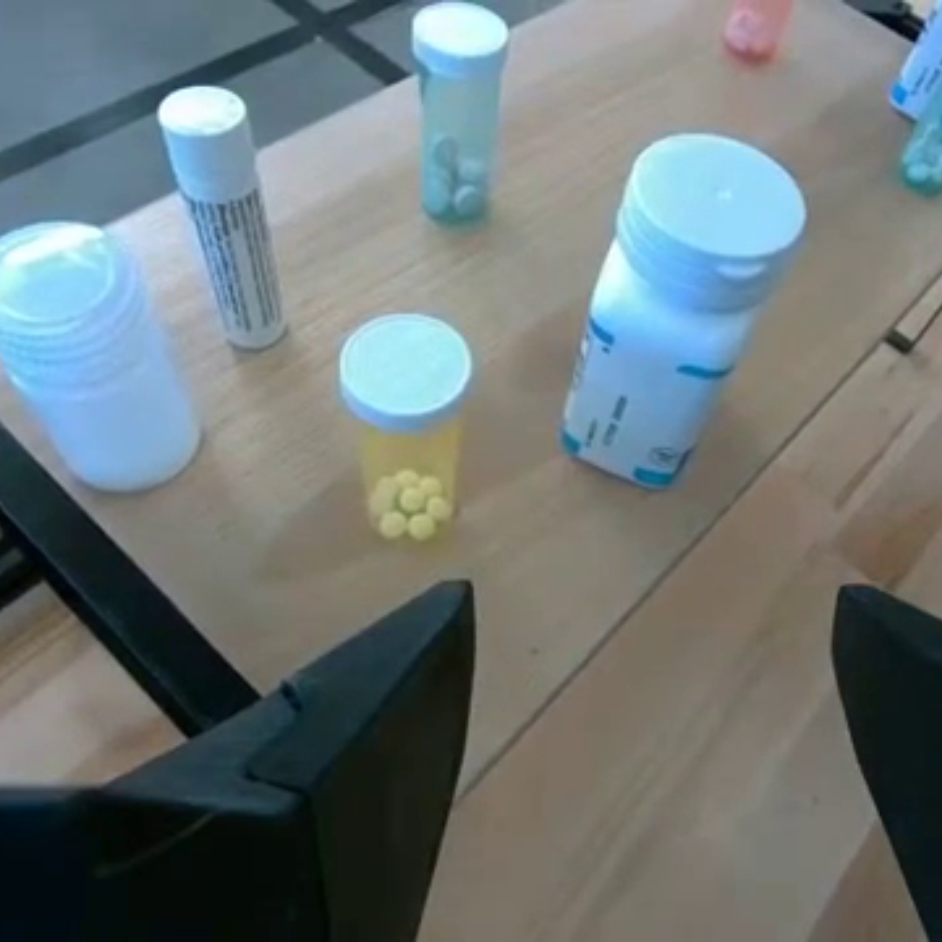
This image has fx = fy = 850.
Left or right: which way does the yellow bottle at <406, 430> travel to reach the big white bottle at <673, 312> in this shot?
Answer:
right
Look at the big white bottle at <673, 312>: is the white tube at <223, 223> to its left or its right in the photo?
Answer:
left
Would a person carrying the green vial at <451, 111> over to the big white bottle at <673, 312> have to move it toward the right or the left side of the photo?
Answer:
right
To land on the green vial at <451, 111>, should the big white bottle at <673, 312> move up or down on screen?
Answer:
up
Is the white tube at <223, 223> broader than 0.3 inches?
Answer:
yes
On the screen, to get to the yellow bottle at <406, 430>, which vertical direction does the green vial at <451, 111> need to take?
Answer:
down
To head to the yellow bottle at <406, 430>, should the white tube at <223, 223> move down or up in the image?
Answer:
down
